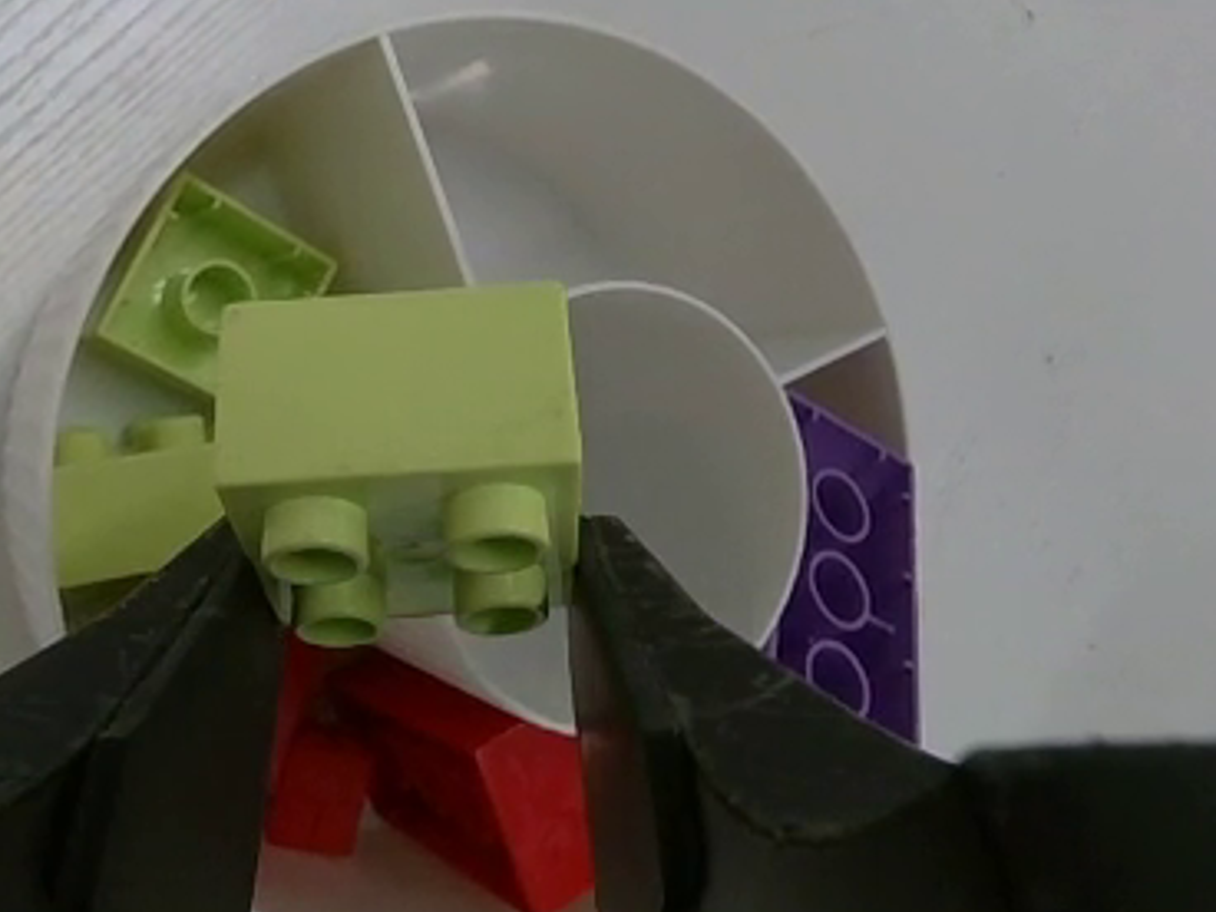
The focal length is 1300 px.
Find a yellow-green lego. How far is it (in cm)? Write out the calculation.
Location: (401, 427)
Opposite edges: (215, 479), (578, 454)
Span in the image = sqrt((578 - 215)**2 + (479 - 454)**2) = 364 px
Actual span ~ 3.3 cm
Distance from the camera = focal length * actual span / span in the image = 1300 * 3.3 / 364 = 11.8 cm
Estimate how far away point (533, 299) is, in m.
0.125
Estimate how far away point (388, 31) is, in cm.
18.4
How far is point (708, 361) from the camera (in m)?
0.186
